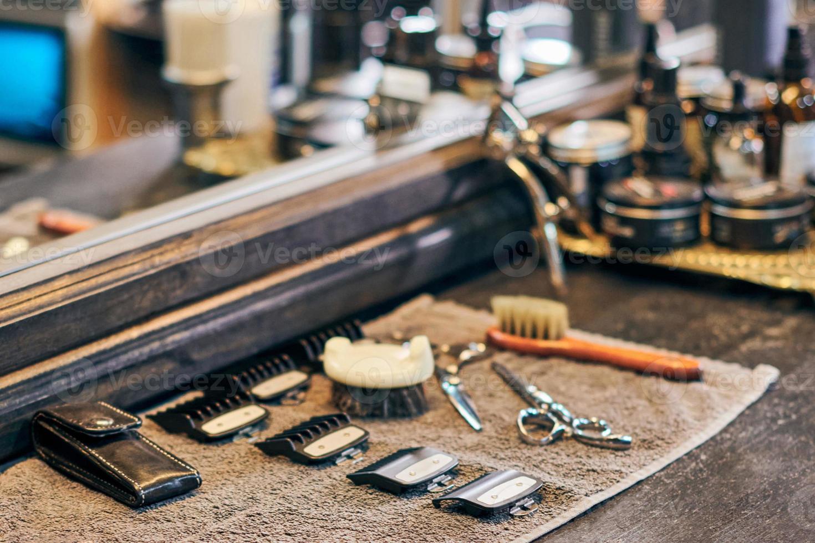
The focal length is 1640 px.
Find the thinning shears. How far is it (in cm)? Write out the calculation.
Pixel: (556, 418)
Edges: (492, 367), (626, 449)
Apparent size = √((626 − 492)² + (449 − 367)²) = 157 px
True size ≈ 10.5 cm
Distance from the camera = focal length × true size / apparent size = 1640 × 10.5 / 157 = 109.7 cm
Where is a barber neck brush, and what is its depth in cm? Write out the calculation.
Pixel: (556, 340)
Edges: (493, 312), (700, 378)
Apparent size = √((700 − 493)² + (378 − 312)²) = 217 px
True size ≈ 15.9 cm
Distance from the camera = focal length × true size / apparent size = 1640 × 15.9 / 217 = 120.2 cm
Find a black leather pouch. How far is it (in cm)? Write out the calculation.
Pixel: (109, 454)
Edges: (34, 418), (192, 489)
Apparent size = √((192 − 34)² + (489 − 418)²) = 173 px
True size ≈ 10.8 cm
Distance from the camera = focal length × true size / apparent size = 1640 × 10.8 / 173 = 102.4 cm
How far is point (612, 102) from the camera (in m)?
1.557
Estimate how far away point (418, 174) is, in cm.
132.5
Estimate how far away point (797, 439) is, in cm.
108.0
